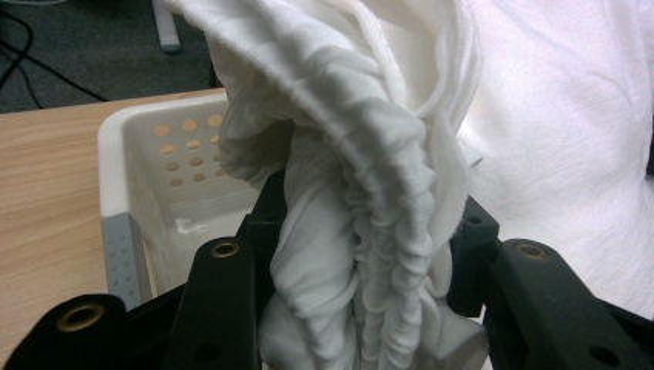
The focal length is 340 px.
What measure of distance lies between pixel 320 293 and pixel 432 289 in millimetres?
25

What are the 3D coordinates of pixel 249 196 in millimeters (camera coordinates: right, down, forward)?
(-59, 8, 252)

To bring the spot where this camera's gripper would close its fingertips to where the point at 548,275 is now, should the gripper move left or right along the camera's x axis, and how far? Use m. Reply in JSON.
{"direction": "right", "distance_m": 0.034}

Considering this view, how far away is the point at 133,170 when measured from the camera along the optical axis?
16.8cm

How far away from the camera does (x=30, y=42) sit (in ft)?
3.927

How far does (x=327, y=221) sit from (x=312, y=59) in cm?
3.4

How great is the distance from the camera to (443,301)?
77 mm

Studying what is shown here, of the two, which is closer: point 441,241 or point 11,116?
point 441,241

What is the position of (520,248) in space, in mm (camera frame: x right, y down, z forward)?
(43, 14, 74)

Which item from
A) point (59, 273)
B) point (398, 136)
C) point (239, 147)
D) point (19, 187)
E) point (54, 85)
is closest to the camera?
point (398, 136)

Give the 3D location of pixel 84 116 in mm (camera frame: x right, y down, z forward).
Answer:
(-198, -56, 270)

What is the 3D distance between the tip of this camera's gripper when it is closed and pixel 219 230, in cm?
14.6

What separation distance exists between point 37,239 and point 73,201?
0.031 meters

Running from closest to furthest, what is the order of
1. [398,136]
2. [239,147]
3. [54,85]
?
1. [398,136]
2. [239,147]
3. [54,85]

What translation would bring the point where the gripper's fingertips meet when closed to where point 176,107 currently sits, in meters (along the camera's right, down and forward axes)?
(-0.092, -0.050, 0.069)

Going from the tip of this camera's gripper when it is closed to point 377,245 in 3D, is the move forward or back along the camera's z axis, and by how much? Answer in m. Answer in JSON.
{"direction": "back", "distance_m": 0.044}

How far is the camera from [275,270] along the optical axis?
73 mm

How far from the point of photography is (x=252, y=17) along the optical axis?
68mm

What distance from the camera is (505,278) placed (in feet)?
0.223

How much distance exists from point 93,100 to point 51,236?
110.6 centimetres

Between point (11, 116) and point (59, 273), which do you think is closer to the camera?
point (59, 273)

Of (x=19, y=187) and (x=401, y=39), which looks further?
(x=19, y=187)

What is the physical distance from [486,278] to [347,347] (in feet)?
0.113

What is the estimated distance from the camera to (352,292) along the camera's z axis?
0.241 feet

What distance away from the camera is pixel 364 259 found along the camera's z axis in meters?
0.073

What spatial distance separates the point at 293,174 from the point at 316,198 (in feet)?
0.036

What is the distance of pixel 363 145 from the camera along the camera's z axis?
0.063 meters
